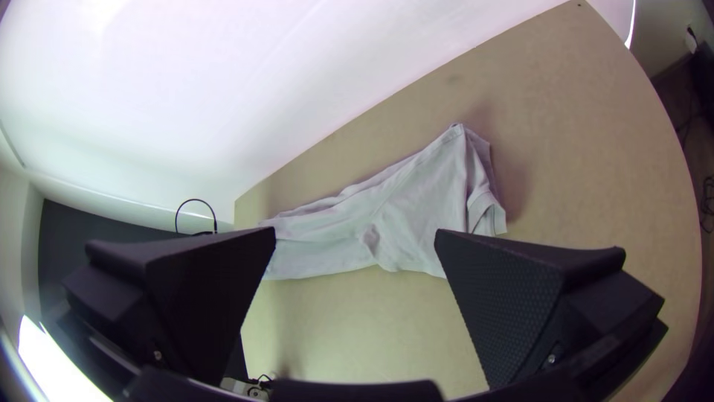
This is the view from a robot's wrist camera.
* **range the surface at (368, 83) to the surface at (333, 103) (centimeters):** 9
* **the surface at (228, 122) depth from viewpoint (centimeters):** 53
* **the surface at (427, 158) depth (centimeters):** 37
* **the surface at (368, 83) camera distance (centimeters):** 48
